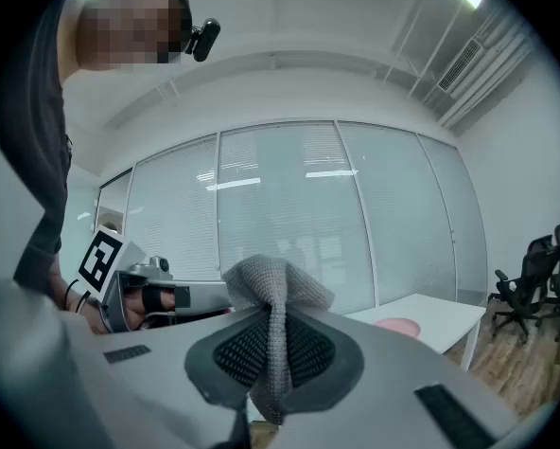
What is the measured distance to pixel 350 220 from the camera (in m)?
0.948

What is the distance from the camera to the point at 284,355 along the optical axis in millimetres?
82

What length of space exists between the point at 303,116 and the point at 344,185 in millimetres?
740

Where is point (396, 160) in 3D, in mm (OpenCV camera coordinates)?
(1079, -607, 1057)

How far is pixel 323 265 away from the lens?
0.887 metres

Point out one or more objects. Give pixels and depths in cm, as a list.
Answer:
- grey knitted cloth (272, 288): 9.4 cm

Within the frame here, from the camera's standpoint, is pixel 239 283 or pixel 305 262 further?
pixel 305 262

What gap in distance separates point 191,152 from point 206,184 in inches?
16.22

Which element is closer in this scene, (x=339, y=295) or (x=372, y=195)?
(x=339, y=295)

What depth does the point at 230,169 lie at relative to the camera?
1035mm

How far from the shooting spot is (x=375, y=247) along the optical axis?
0.899 metres

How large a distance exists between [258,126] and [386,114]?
1431 millimetres

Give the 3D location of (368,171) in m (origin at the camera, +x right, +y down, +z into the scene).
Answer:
(0.717, -0.435, 1.028)

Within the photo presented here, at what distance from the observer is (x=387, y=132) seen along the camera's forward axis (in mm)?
1137

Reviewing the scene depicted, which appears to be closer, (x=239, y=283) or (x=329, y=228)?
(x=239, y=283)

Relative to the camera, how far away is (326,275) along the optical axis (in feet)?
2.869

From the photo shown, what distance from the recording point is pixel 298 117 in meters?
1.120

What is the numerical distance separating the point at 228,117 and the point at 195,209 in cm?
90.9
